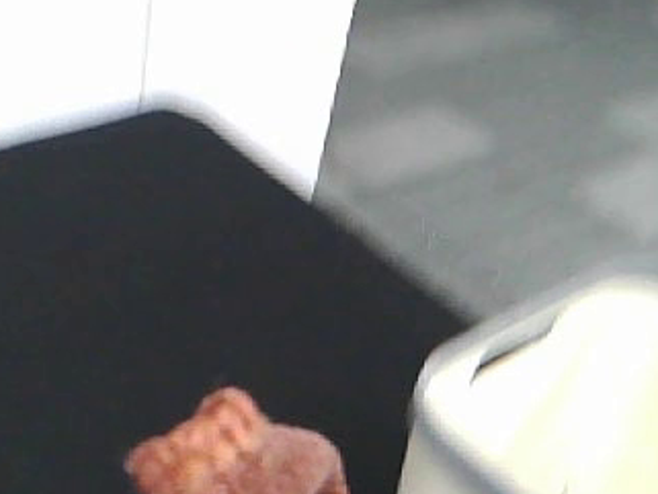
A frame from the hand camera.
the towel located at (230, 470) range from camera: 98 mm
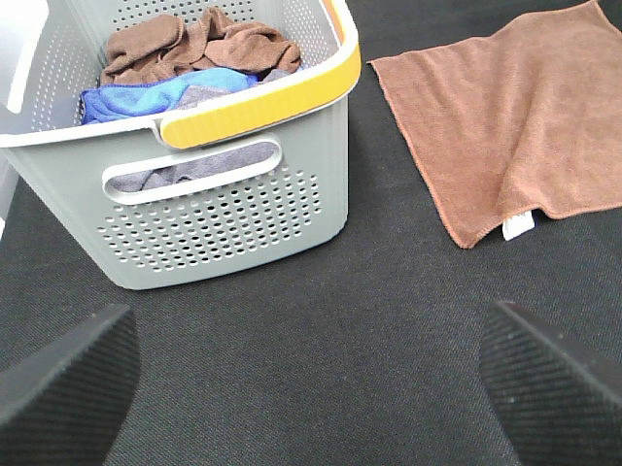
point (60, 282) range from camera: 453 mm
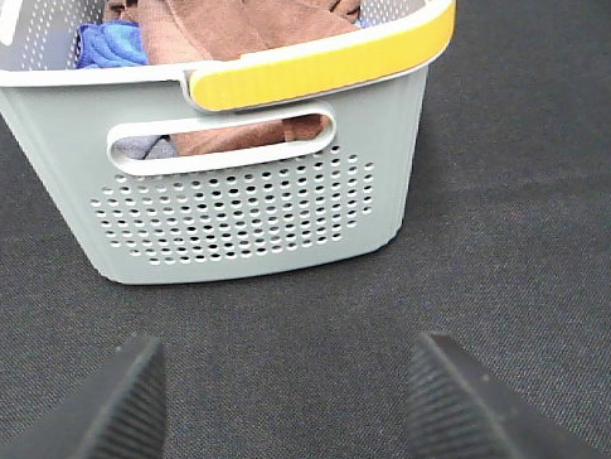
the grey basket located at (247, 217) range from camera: 383 mm
